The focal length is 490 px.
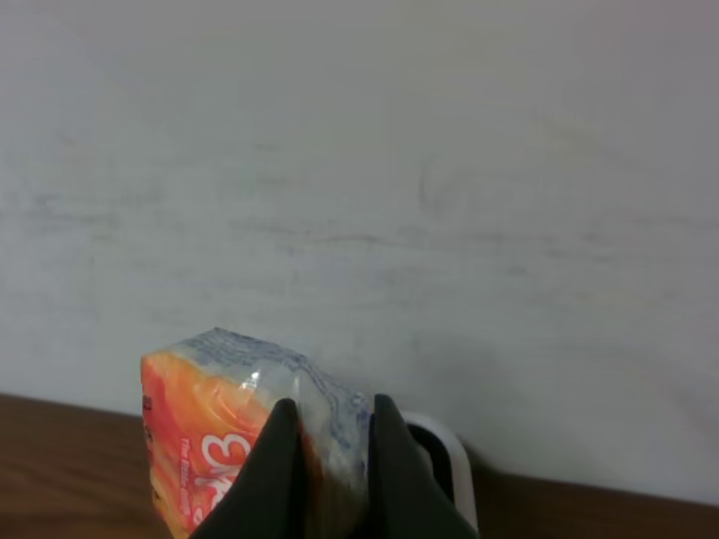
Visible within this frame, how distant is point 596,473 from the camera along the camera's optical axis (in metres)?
0.267

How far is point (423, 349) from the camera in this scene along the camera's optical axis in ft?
0.838

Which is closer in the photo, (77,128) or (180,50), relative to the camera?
(180,50)

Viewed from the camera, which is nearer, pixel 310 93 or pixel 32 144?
pixel 310 93

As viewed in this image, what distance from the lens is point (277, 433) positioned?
79 mm

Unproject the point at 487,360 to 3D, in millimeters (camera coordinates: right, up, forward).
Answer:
(65, -46, 250)

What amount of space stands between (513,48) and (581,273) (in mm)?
100

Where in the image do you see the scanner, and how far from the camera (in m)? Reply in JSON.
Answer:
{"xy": [450, 458], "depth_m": 0.183}

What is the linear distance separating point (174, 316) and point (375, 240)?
0.133 meters

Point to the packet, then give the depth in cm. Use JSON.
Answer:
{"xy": [214, 434], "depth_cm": 9.9}

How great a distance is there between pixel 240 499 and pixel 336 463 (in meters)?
0.027

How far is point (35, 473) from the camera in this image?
28.4 cm

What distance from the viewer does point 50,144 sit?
9.74 inches

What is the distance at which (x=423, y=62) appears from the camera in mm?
195

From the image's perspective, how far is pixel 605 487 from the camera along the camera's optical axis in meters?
0.269

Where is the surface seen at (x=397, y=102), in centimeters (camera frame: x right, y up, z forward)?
(1.6, 7.0, 20.3)

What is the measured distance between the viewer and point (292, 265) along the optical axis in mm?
249

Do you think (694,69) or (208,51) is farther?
(208,51)

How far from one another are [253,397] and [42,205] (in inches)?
9.54
